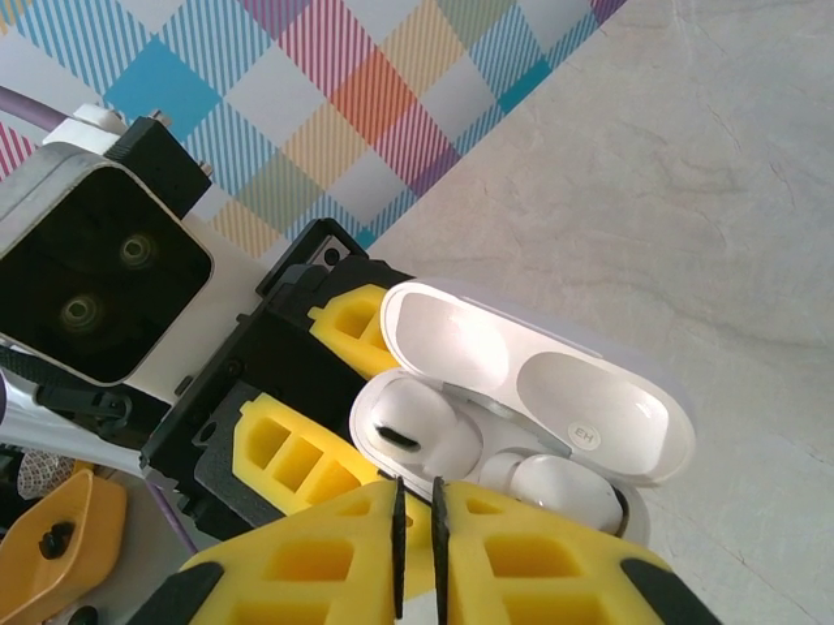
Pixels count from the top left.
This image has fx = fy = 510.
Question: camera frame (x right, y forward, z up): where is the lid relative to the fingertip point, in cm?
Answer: [2.7, -0.9, 2.3]

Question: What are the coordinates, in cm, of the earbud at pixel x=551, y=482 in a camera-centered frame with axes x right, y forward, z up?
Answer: [2.3, 8.3, -2.7]

